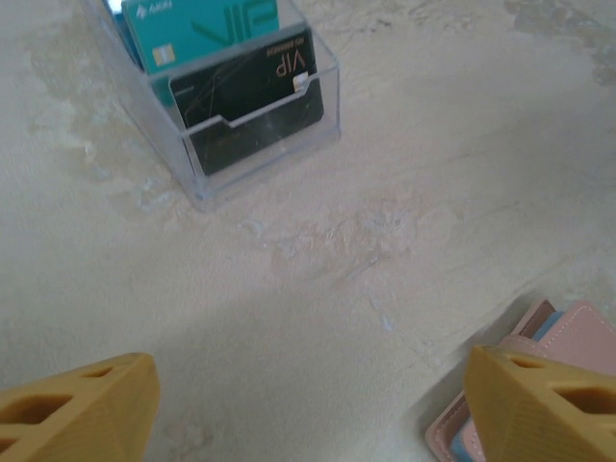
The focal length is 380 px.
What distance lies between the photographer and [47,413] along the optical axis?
72 mm

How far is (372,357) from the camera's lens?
187 millimetres

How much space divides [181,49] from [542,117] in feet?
0.886

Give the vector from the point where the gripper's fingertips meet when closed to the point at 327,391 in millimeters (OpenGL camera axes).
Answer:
(10, -43, -83)

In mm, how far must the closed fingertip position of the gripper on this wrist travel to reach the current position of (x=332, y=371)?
95

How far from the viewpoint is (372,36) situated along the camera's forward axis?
304 mm

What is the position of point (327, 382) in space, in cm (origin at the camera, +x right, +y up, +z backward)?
(1.1, -7.3, -17.8)

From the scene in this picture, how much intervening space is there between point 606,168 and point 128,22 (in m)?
0.332

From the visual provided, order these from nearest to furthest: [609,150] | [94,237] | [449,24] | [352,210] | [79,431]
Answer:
1. [79,431]
2. [94,237]
3. [352,210]
4. [609,150]
5. [449,24]

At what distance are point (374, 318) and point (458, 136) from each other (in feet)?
0.500

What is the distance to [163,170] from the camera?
0.216 meters

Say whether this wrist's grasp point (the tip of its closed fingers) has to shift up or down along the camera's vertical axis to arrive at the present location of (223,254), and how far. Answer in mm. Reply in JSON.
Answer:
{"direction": "up", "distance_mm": 21}

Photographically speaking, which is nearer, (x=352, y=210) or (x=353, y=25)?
(x=352, y=210)

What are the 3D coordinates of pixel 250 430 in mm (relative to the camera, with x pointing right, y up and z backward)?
(-24, -89, -164)

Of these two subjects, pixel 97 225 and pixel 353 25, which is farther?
pixel 353 25

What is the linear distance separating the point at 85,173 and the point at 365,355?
180 millimetres

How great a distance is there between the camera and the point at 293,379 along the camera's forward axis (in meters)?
0.177

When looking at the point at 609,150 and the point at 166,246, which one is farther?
the point at 609,150

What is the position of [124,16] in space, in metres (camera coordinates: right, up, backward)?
(-0.088, 0.103, -0.181)

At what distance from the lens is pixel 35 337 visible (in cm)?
16.7

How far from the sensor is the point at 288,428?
0.548ft

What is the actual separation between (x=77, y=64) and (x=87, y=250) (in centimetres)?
13.4

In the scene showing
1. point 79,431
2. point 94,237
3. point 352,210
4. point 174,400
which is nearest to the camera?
point 79,431

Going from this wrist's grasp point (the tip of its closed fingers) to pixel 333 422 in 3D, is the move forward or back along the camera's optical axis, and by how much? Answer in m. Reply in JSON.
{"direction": "forward", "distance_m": 0.077}

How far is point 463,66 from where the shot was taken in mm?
305

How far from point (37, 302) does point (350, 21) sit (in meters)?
0.295

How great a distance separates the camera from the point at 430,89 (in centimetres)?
28.6
